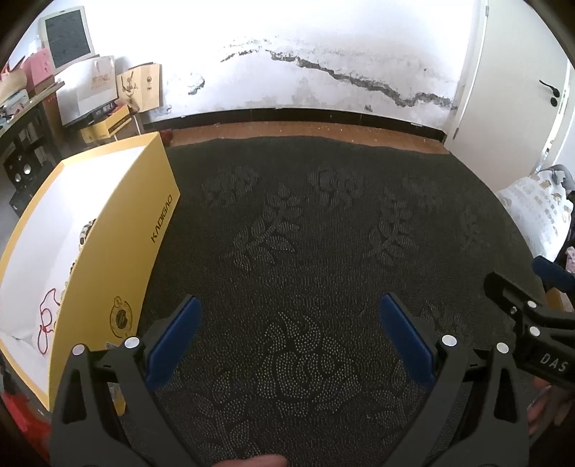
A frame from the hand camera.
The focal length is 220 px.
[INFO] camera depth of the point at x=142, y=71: 87 cm
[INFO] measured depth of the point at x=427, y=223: 28 cm
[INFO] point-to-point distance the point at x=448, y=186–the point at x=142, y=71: 163 cm
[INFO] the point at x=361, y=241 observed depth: 26 cm
